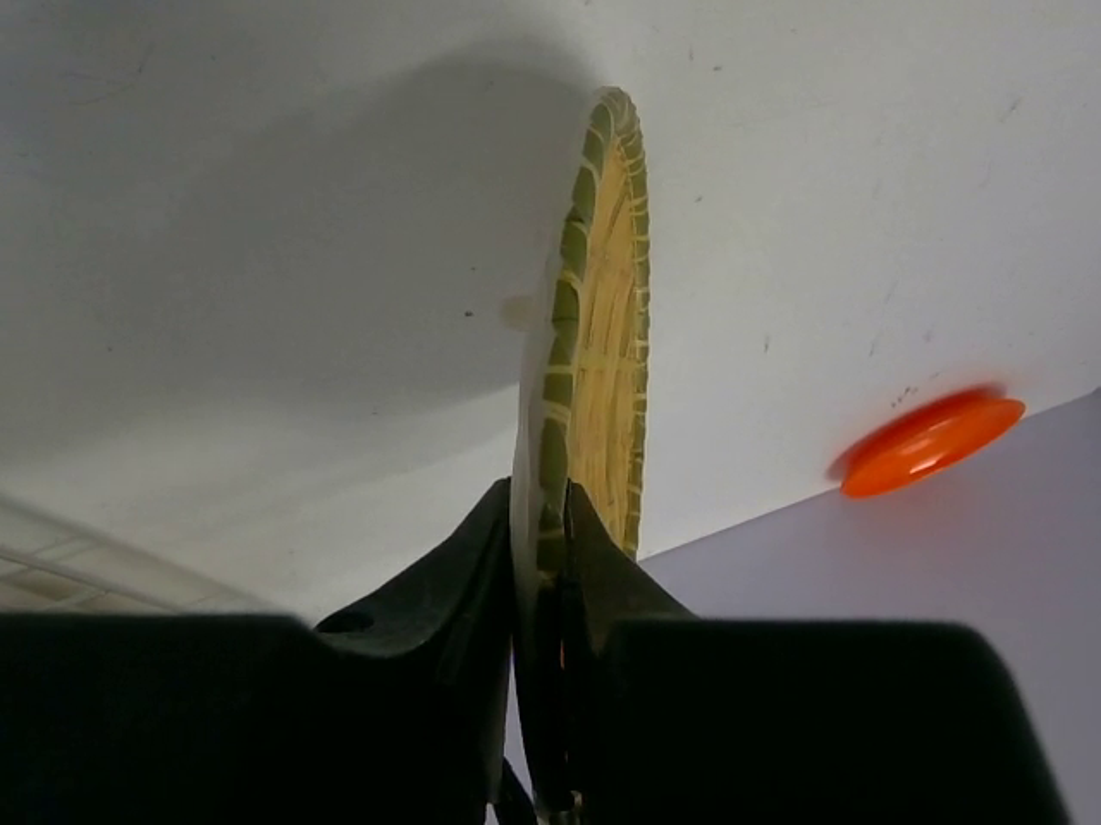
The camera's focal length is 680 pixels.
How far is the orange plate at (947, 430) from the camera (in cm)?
49.5
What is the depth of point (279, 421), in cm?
25.5
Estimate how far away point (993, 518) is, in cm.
58.0
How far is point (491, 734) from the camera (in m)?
0.084
